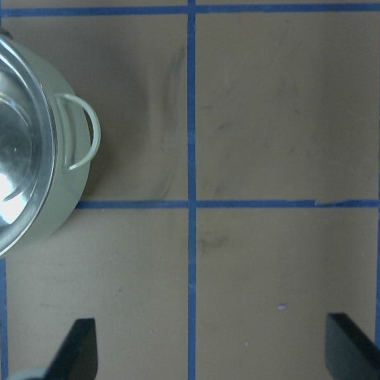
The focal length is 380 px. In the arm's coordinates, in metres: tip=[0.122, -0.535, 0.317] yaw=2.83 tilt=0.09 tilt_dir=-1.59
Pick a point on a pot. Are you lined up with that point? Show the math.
Pot: pixel (68, 197)
Going straight down, the gripper lands at: (197, 230)
Offset right in the picture ~ -0.135 m
Offset up in the picture ~ 0.047 m
Picture right, in the arm's axes = (cos(yaw), sin(yaw)) = (cos(2.83), sin(2.83)) = (-0.952, 0.307)
Picture up, in the arm's axes = (-sin(yaw), cos(yaw)) = (-0.307, -0.952)
Move = offset right * picture right + offset up * picture up = -0.135 * (-0.952, 0.307) + 0.047 * (-0.307, -0.952) = (0.114, -0.086) m
Goal = tip + move = (0.122, -0.535) + (0.114, -0.086) = (0.236, -0.621) m
Length of the move = sqrt(0.114**2 + (-0.086)**2) = 0.143 m
Lined up (within 0.02 m)? 0.143 >= 0.02, so no
